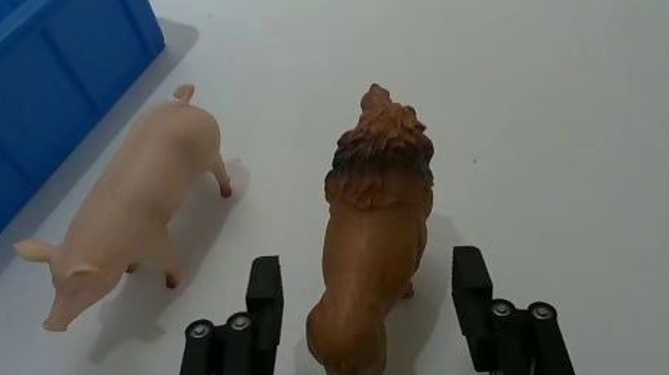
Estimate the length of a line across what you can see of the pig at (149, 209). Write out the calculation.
True span ≈ 8.4 cm
Edge pixels: (49, 312), (219, 138)
Span in pixels = sqrt((219 - 49)^2 + (312 - 138)^2) = 243 px
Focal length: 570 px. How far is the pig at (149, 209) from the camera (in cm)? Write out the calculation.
Depth = focal length * true span / span in pixels = 570 * 8.4 / 243 = 19.7 cm
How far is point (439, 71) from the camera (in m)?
0.282
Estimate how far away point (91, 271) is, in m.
0.177
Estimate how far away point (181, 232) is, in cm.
23.7
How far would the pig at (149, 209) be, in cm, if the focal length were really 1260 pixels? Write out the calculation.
Depth = focal length * true span / span in pixels = 1260 * 8.4 / 243 = 43.6 cm
